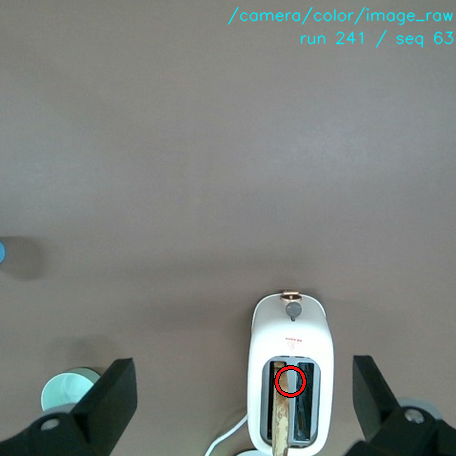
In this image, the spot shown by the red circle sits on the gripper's right.
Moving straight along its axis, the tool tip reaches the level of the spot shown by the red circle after 14.8 in.
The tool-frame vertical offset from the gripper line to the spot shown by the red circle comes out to 8.6 in down.
